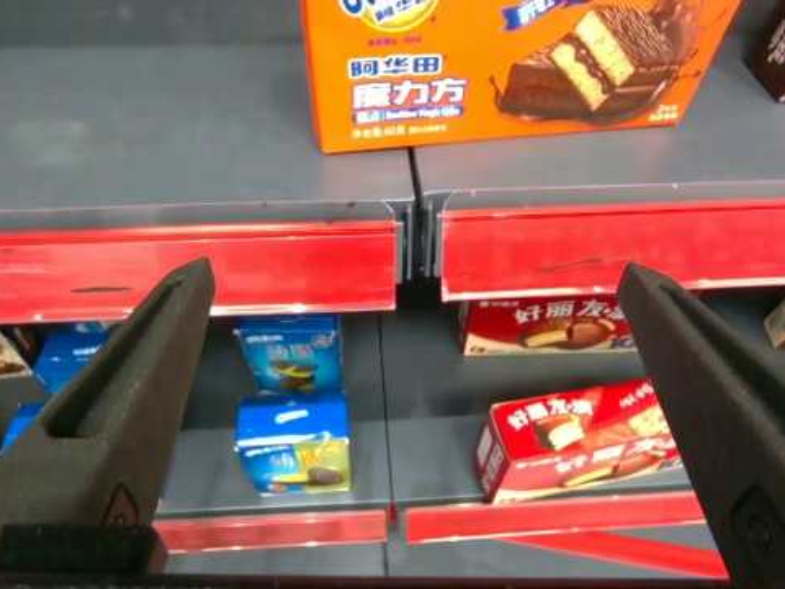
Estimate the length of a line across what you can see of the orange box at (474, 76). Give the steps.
True size ~ 17.1 cm
Edge pixels: (311, 76), (702, 76)
Size in the image = 702 - 311 = 391 px
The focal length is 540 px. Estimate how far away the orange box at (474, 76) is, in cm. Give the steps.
Depth = focal length * true size / size in the image = 540 * 17.1 / 391 = 23.6 cm
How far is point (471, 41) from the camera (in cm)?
21.2
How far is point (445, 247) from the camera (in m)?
0.231
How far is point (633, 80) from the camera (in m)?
0.234
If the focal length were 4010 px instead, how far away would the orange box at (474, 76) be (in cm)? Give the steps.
Depth = focal length * true size / size in the image = 4010 * 17.1 / 391 = 175.4 cm
